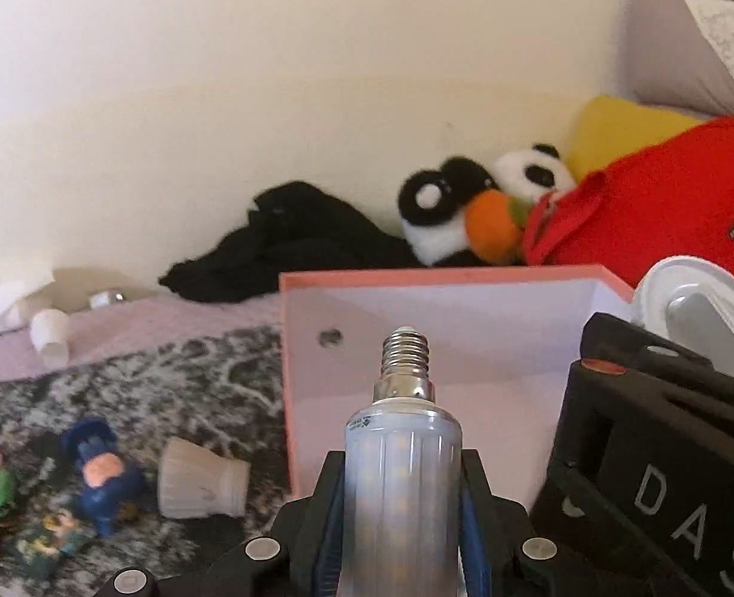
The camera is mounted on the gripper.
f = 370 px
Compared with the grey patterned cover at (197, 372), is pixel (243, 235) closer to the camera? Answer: no
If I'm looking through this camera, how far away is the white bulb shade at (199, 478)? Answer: 259 millimetres
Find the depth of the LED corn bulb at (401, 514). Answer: 86 millimetres
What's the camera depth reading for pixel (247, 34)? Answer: 532 millimetres
